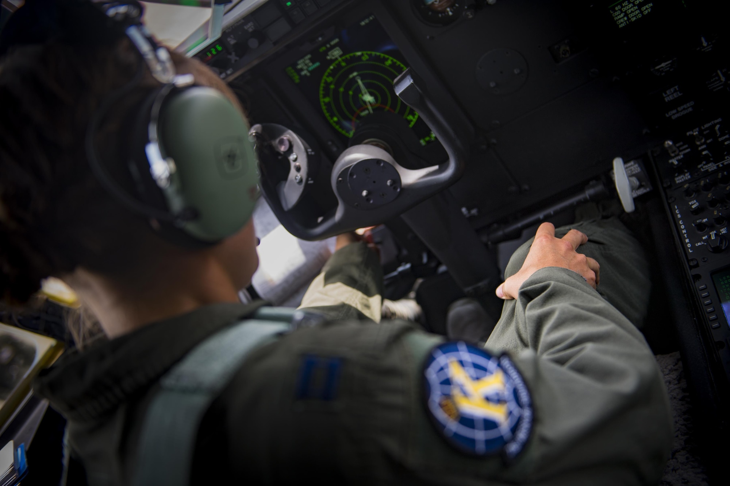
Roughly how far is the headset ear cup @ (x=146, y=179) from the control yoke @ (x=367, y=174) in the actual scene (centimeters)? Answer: 39 cm
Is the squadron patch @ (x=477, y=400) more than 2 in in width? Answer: Yes
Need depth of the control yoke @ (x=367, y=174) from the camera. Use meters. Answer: 0.83 m
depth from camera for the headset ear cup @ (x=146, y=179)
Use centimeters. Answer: 48 cm
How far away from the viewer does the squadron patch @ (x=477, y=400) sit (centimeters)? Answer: 46 cm
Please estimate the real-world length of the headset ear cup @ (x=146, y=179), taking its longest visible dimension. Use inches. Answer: 4 in
